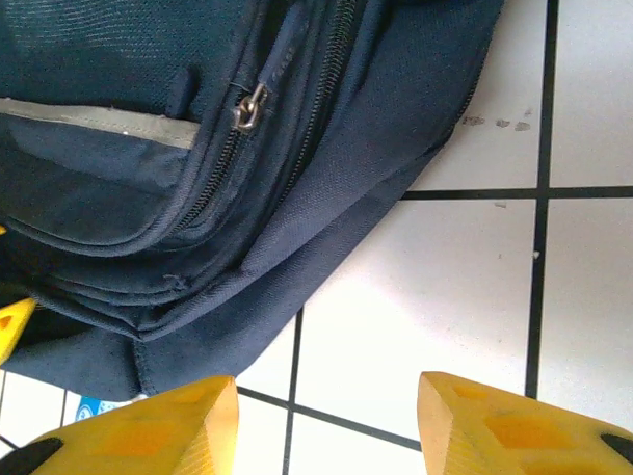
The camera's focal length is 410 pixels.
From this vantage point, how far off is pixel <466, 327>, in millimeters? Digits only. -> 155
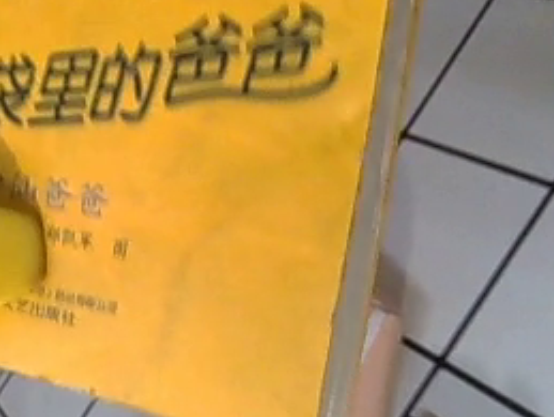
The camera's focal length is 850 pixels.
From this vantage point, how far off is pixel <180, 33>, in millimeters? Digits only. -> 168
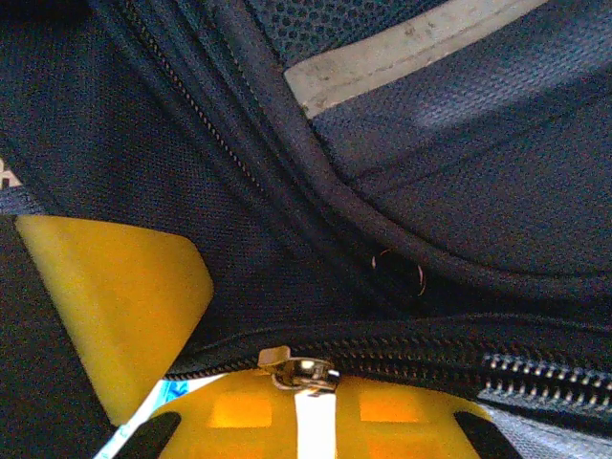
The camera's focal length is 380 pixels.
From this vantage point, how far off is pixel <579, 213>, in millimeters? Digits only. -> 70
